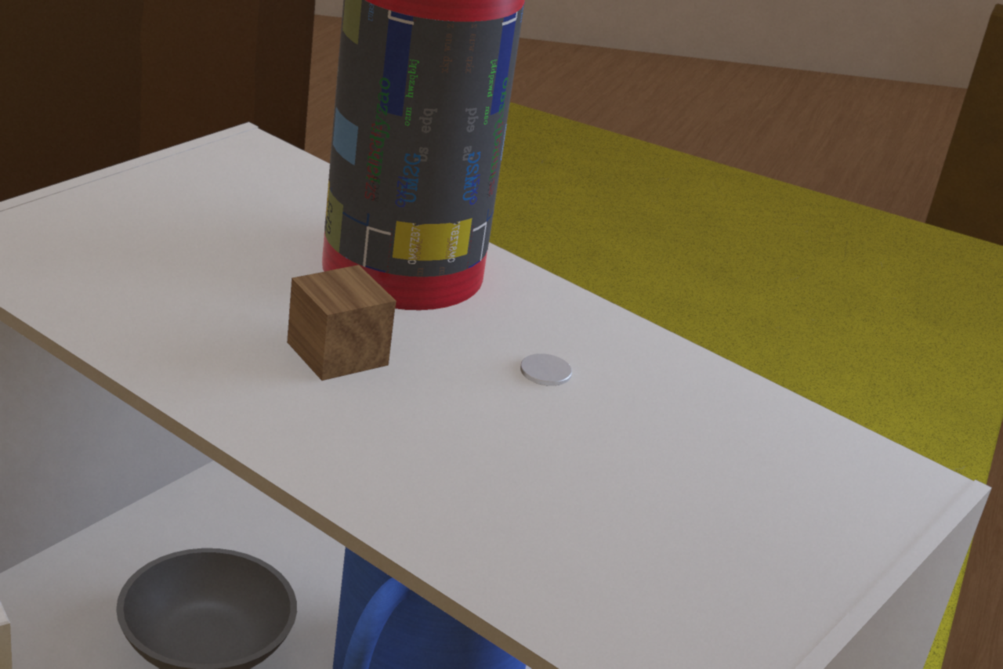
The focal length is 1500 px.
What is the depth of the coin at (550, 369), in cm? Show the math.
Actual size ≈ 1.9 cm
Endpoints: (520, 366), (571, 372)
Size in pixels = √((571 − 520)² + (372 − 366)²) = 51 px
Distance from the camera = focal length × actual size ÷ size in pixels = 1500 × 1.9 ÷ 51 = 55.9 cm
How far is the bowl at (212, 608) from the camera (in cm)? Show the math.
Actual size ≈ 7.7 cm
Endpoints: (116, 608), (296, 608)
Size in pixels = 296 − 116 = 180 px
Distance from the camera = focal length × actual size ÷ size in pixels = 1500 × 7.7 ÷ 180 = 64.2 cm
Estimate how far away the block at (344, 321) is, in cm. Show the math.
Actual size ≈ 4.1 cm
Endpoints: (287, 332), (394, 312)
Size in pixels = √((394 − 287)² + (332 − 312)²) = 109 px
Distance from the camera = focal length × actual size ÷ size in pixels = 1500 × 4.1 ÷ 109 = 56.4 cm
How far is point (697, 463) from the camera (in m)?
0.518
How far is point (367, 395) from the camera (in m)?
0.526
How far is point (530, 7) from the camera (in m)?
3.901
